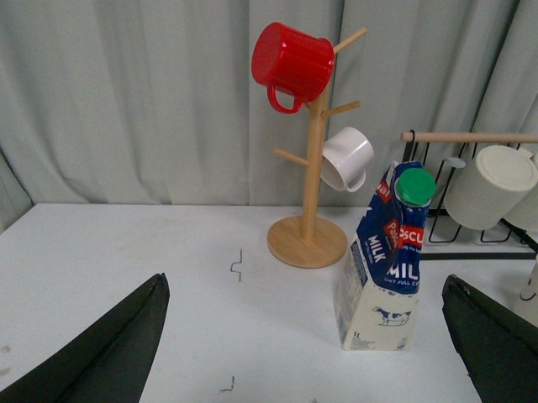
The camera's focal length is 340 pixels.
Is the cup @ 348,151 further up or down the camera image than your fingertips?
up
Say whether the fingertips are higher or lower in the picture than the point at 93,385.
higher
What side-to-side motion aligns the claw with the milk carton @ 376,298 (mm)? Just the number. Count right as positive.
+92
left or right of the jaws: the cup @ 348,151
right
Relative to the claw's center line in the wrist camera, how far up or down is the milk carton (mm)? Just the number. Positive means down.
+161
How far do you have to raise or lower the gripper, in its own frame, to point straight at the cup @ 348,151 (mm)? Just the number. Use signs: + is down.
+95
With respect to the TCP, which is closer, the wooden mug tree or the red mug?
red mug
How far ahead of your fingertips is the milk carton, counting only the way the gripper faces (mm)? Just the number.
150
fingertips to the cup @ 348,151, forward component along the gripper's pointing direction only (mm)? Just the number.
358
